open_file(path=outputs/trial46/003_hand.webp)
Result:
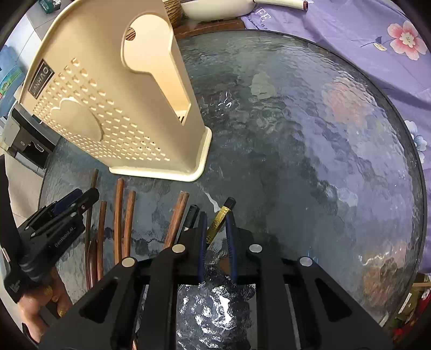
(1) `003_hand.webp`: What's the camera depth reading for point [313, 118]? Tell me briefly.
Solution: Estimated at 15.4cm.
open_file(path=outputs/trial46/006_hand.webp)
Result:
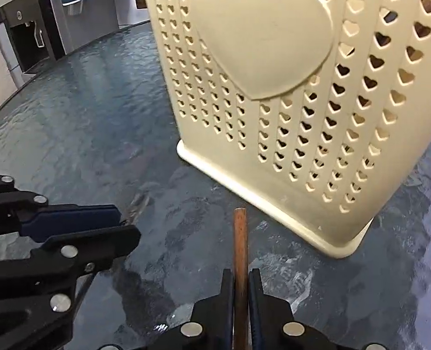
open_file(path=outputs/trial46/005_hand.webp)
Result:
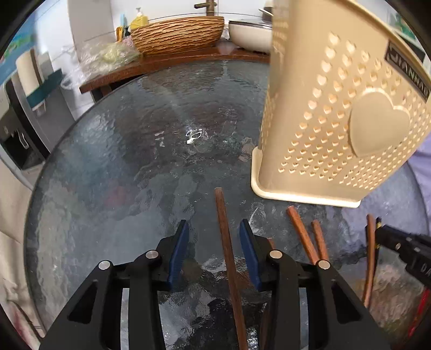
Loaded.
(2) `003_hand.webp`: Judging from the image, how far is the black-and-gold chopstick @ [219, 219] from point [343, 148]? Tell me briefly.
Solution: Looks like 14.3cm.
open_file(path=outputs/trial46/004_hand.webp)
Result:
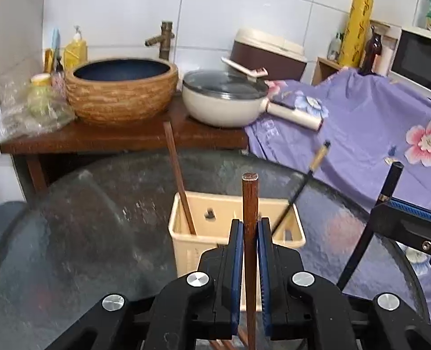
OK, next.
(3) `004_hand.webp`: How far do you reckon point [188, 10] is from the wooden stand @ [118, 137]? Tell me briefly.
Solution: About 62.5cm, straight-line.
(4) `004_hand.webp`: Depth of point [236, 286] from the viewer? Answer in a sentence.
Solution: It's about 8.2cm away.
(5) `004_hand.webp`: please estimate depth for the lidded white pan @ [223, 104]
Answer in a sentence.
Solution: It's 76.5cm away.
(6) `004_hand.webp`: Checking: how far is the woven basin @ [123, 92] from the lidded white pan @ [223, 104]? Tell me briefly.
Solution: Estimated: 28.6cm.
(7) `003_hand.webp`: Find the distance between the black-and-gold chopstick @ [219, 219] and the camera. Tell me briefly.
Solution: Approximately 11.8cm.
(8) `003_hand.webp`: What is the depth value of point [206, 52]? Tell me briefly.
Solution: Around 27.7cm.
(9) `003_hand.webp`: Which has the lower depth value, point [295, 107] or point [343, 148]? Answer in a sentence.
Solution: Point [343, 148] is nearer the lens.
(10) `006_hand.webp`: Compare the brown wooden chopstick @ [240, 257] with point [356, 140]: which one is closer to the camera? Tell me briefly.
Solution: Closer: point [356, 140]
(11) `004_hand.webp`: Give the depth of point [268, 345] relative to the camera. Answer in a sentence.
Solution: Its depth is about 31.3cm.
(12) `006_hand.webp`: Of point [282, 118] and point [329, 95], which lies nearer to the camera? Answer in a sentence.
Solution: Point [329, 95] is nearer the lens.
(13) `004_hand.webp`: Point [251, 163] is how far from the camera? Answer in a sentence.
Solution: Point [251, 163] sits about 70.6cm away.
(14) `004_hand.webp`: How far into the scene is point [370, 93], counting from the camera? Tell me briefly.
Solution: 87.9cm or so.
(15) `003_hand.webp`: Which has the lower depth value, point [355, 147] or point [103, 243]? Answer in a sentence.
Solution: Point [355, 147] is nearer.
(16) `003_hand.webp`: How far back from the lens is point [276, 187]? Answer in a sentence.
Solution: It's 13.5cm away.
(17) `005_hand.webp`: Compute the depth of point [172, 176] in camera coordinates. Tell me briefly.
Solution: Around 15.8cm.
